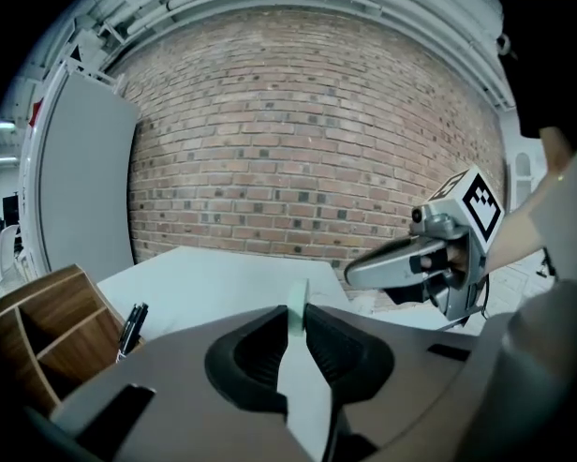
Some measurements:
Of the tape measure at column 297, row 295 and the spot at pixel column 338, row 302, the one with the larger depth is the spot at pixel column 338, row 302.
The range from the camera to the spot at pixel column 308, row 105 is 51.5 cm.
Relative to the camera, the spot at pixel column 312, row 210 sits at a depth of 60.5 cm.
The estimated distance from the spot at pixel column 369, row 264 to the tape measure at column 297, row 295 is 8.3 cm.
